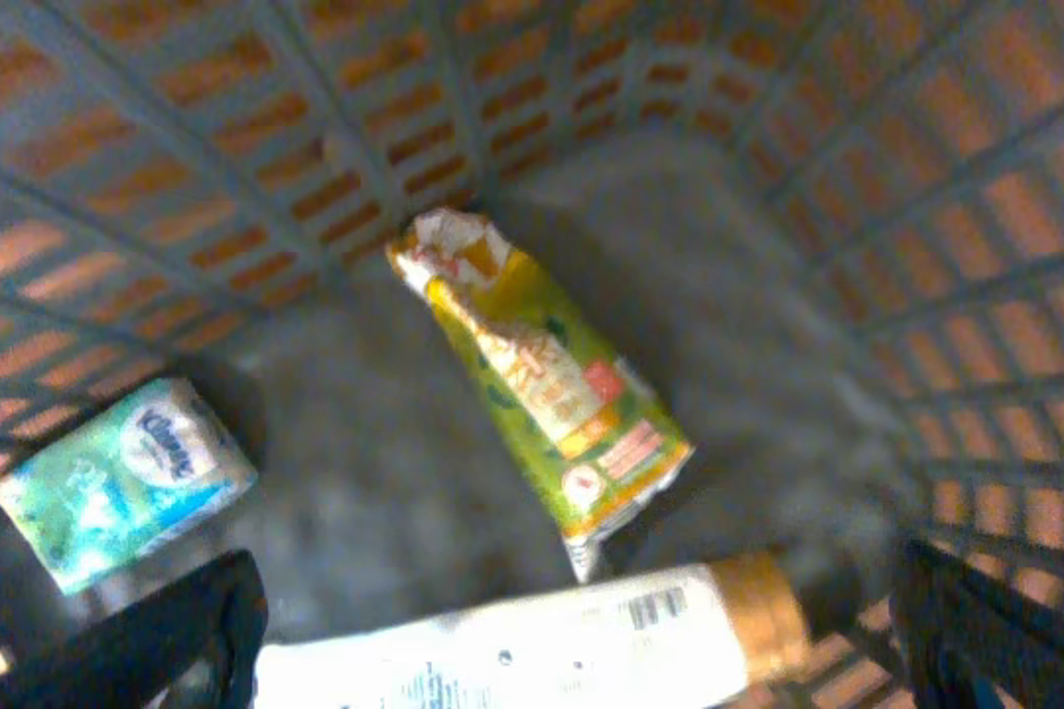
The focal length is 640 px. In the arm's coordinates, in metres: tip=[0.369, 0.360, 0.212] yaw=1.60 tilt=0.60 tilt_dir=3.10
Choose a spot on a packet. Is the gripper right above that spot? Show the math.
Packet: at (93, 522)
Going straight down, the gripper lands at: (560, 492)
Error right in the image ≈ -0.176 m
Error up in the image ≈ -0.011 m
Image right, in the arm's axes = (cos(yaw), sin(yaw)) = (cos(1.60), sin(1.60)) = (-0.029, 1.000)
Image up, in the arm's axes = (-sin(yaw), cos(yaw)) = (-1.000, -0.029)
Move = error right · image right + error up · image up = -0.176 · (-0.029, 1.000) + (-0.011) · (-1.000, -0.029) = (0.016, -0.176) m
New position = tip + move = (0.369, 0.360) + (0.016, -0.176) = (0.385, 0.184) m
Length of the move = √(0.016² + (-0.176)²) = 0.177 m
Lined up (within 0.02 m)? 0.177 ≥ 0.02, so no
